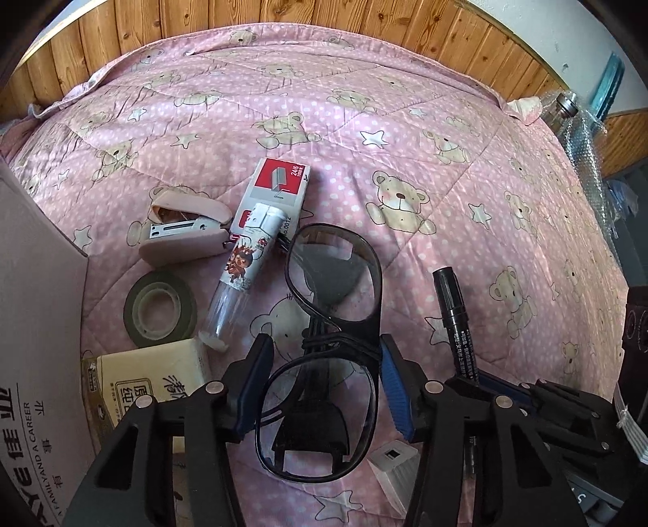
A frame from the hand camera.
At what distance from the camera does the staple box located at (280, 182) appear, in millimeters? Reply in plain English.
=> It's about 155 mm away.
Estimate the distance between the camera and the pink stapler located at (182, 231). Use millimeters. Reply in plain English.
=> I'd estimate 126 mm.
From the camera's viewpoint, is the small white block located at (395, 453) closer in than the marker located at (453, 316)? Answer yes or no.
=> yes
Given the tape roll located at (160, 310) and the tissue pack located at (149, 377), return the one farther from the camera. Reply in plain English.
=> The tape roll is deeper.
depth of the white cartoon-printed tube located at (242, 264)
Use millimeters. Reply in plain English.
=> It's roughly 124 mm from the lens.
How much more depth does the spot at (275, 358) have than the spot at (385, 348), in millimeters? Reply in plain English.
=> That's about 22 mm.
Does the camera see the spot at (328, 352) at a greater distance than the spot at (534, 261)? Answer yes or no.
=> no
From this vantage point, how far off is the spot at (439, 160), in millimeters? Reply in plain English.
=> 223 mm or so.
